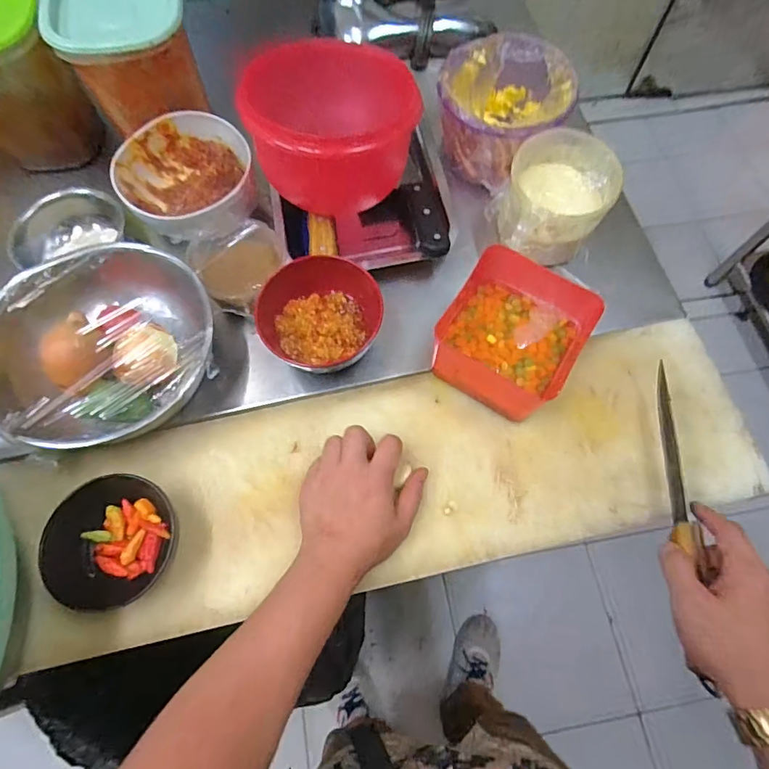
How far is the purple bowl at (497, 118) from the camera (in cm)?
58.6
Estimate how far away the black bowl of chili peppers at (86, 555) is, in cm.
43.7
